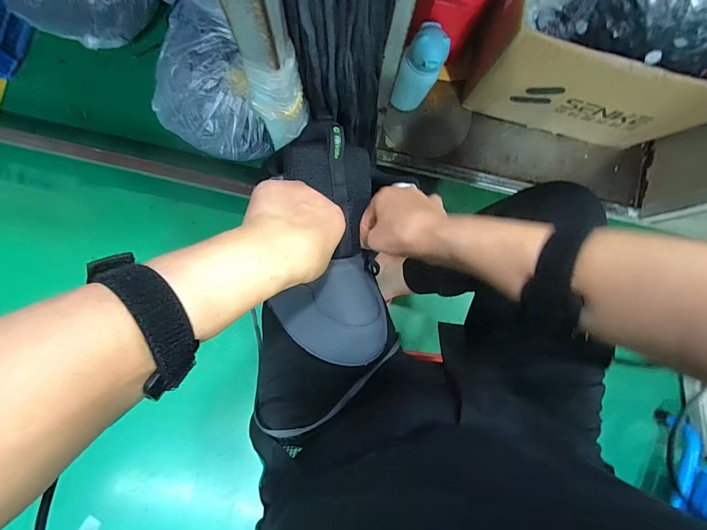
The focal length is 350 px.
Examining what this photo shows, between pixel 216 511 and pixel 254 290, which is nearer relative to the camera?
pixel 254 290

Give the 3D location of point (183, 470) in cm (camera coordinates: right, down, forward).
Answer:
(-39.1, 47.1, 81.5)

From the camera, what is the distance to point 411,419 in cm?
34.0

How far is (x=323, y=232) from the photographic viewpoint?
26.5 cm

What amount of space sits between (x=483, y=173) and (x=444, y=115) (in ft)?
0.511

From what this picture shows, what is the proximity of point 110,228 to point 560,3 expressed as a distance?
3.311 feet

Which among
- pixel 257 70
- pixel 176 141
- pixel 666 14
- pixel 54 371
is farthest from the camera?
pixel 176 141

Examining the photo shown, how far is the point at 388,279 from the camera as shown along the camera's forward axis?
0.725 m

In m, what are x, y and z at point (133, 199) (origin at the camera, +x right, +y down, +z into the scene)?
(-0.529, -0.157, 0.851)

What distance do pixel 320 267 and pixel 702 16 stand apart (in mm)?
632

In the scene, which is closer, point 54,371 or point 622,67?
point 54,371

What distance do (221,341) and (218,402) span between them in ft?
0.476

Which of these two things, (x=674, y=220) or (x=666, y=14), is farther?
(x=674, y=220)

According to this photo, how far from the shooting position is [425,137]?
0.786 m

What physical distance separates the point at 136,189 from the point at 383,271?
625 millimetres

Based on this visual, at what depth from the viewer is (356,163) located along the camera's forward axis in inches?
14.93

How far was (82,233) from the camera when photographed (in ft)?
2.801

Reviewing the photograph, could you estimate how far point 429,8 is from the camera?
603 millimetres

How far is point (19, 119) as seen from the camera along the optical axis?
859 millimetres

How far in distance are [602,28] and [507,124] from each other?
0.847 feet

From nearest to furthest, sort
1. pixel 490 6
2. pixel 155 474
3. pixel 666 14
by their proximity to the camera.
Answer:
pixel 666 14, pixel 490 6, pixel 155 474

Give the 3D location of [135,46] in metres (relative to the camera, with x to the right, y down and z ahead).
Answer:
(-0.518, -0.519, 0.843)

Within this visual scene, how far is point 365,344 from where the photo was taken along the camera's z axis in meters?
0.364
